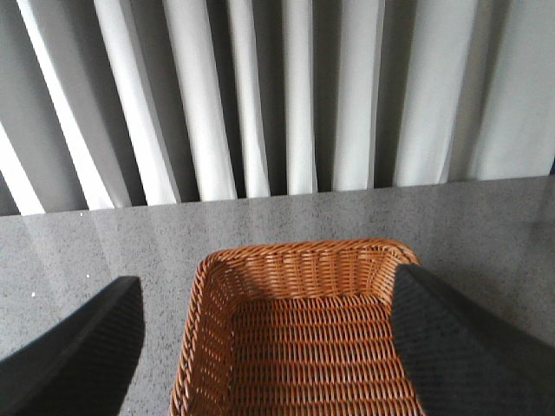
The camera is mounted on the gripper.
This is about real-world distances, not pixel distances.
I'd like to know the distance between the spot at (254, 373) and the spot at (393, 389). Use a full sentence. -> A straight line from the spot at (254, 373) to the spot at (393, 389) would be 13.2 cm long.
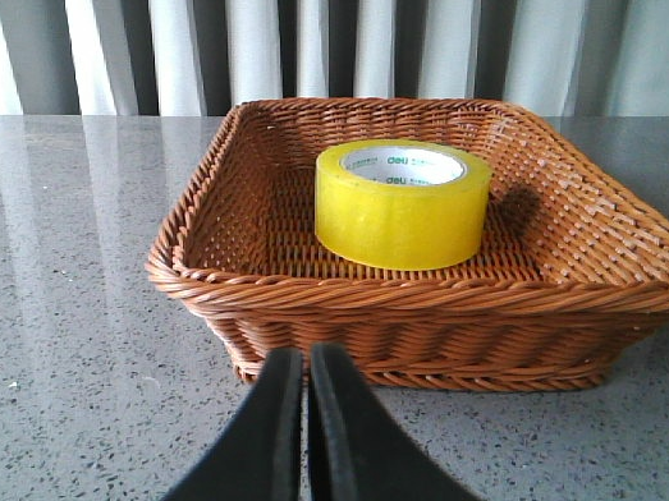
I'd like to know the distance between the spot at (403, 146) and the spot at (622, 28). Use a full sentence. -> A straight line from the spot at (403, 146) to the spot at (622, 28) would be 47.7 cm long.
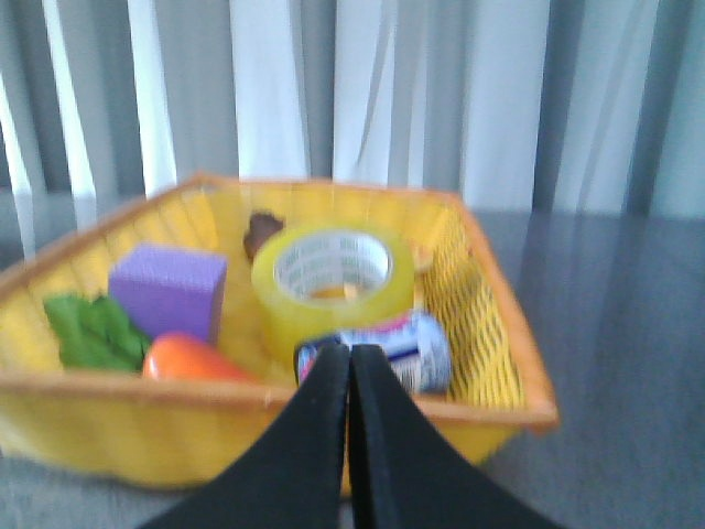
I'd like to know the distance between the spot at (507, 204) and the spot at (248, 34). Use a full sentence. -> A straight line from the spot at (507, 204) to the spot at (248, 34) would be 41.6 cm long.
